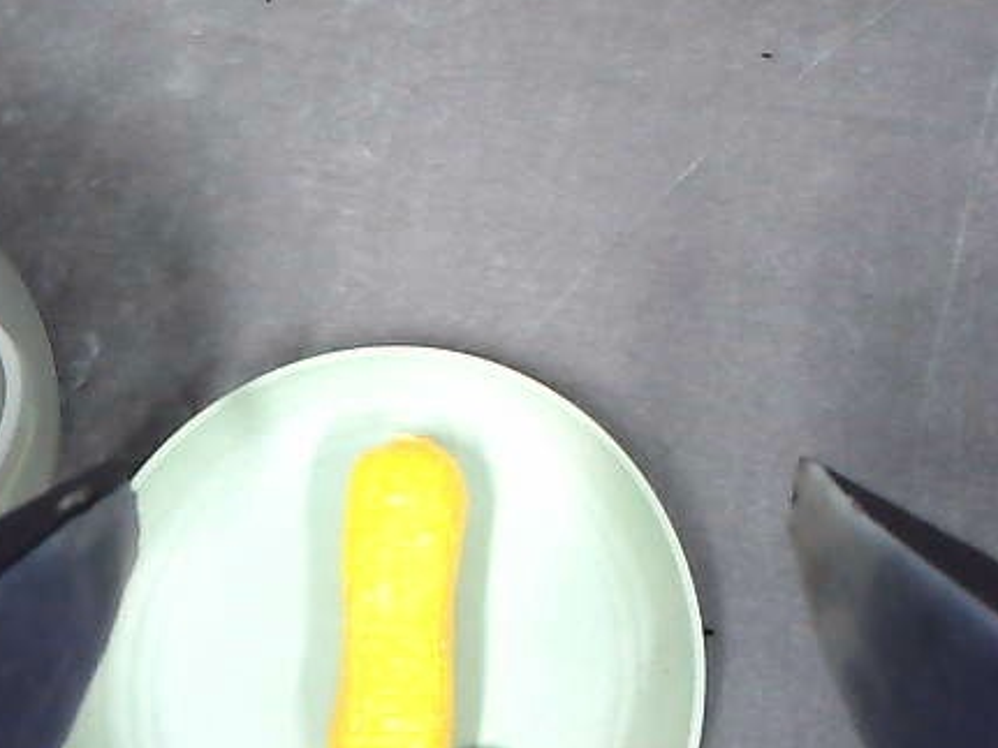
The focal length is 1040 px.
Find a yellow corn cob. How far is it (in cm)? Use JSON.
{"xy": [408, 494], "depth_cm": 32.8}
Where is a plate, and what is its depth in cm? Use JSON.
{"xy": [197, 744], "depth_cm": 33.2}
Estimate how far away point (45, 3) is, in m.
0.485
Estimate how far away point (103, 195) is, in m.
0.435
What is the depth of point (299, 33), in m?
0.470
